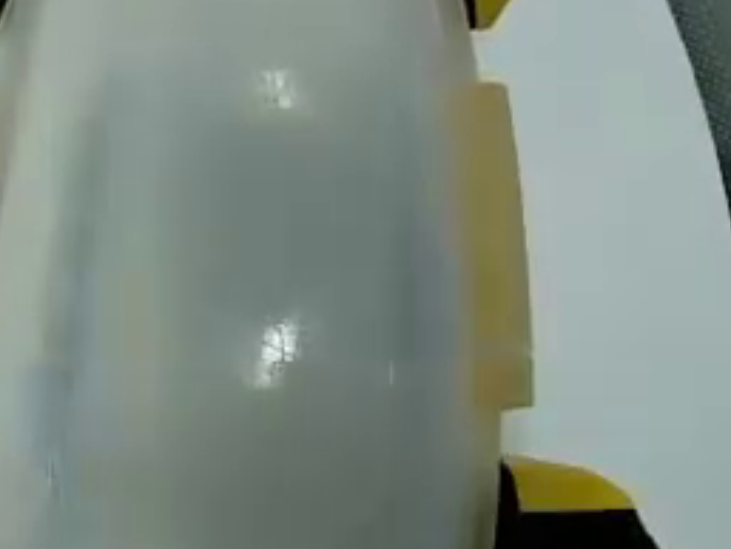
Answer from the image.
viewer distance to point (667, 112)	8.1 in
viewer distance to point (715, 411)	7.1 in
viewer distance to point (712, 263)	7.6 in
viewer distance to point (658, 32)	8.5 in
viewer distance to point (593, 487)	3.9 in
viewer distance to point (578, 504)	3.7 in
